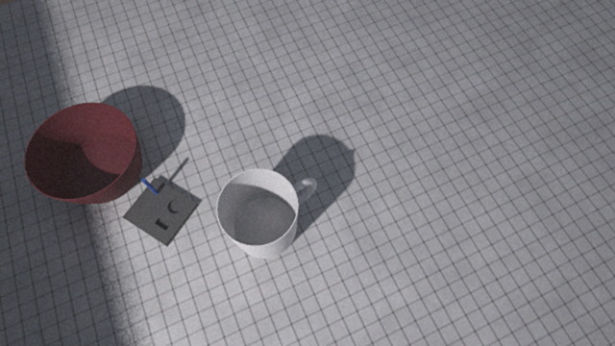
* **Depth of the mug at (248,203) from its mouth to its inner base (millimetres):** 95 millimeters
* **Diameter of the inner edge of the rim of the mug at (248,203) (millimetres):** 97 millimeters
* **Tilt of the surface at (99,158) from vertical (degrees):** 90°
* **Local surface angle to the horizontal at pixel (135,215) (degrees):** 0°
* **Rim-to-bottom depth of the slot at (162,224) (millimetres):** 6 millimeters
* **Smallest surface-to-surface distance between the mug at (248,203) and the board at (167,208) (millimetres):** 60 millimeters
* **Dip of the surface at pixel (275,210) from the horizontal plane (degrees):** 0°
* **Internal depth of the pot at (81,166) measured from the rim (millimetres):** 64 millimeters
